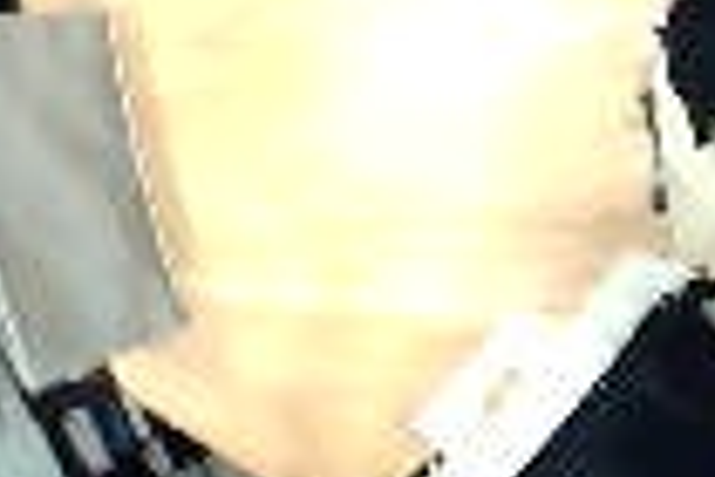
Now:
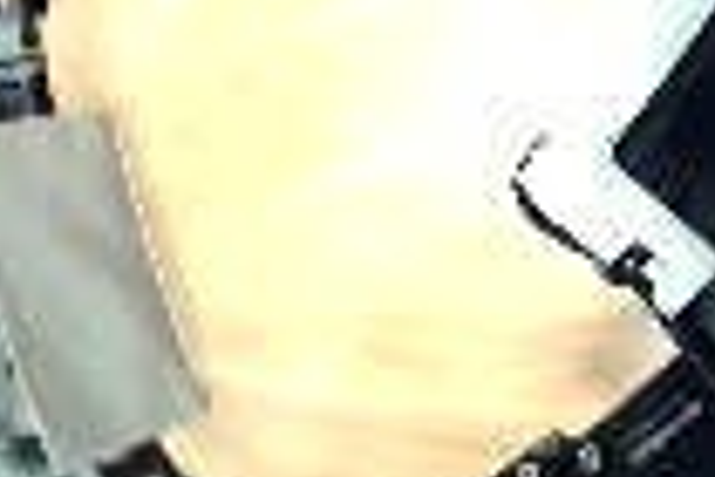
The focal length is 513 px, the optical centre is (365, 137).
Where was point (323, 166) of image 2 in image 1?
[376, 71]
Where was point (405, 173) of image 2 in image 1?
[469, 78]
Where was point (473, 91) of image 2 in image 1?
[551, 9]
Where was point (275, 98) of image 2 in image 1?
[330, 5]
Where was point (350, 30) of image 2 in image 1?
out of view
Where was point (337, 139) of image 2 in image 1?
[398, 46]
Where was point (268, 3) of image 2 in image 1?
out of view
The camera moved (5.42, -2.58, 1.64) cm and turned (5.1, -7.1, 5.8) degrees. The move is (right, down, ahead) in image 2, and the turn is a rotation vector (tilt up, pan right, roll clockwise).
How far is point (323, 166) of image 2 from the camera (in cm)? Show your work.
In image 1: (376, 71)
Lens distortion: small
Without the rotation = (376, 71) rotated by (-5.1, 7.1, -5.8) degrees = (435, 113)
Disparity in x = 435 - 323 = 112 px
Pixels from centre = 435 - 365 = 70 px
Depth = (focal length · move right - pixels from centre · move ahead) / disparity = (513 · 5.42 - 70 · 1.64) / 112 = (2780.46 - 114.8) / 112 = 2665.66 / 112 = 23.8 cm
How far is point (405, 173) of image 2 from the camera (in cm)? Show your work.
In image 1: (469, 78)
Lens distortion: small
Without the rotation = (469, 78) rotated by (-5.1, 7.1, -5.8) degrees = (532, 109)
Disparity in x = 532 - 405 = 127 px
Pixels from centre = 532 - 365 = 167 px
Depth = (focal length · move right - pixels from centre · move ahead) / disparity = (513 · 5.42 - 167 · 1.64) / 127 = (2780.46 - 273.88) / 127 = 2506.58 / 127 = 19.7 cm
